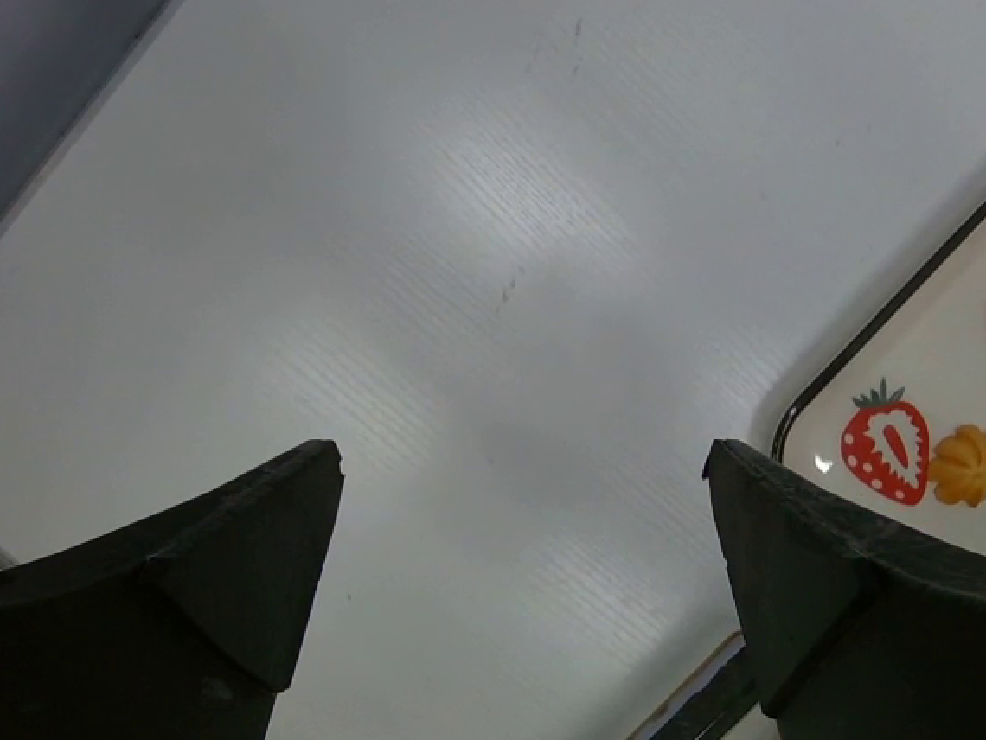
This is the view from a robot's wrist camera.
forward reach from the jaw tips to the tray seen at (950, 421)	121 mm.
